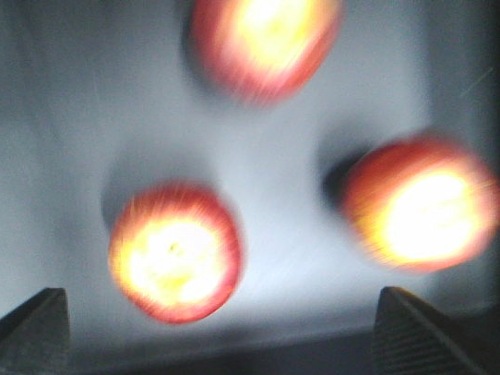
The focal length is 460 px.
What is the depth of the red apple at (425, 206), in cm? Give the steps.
Physical size ≈ 6.6 cm
Endpoints: (395, 141), (453, 264)
Size in pixels = √((453 - 395)² + (264 - 141)²) = 136 px
Distance = focal length · physical size / size in pixels = 460 · 6.6 / 136 = 22.3 cm
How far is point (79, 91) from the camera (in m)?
0.265
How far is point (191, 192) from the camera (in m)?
0.211
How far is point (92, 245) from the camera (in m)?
0.286
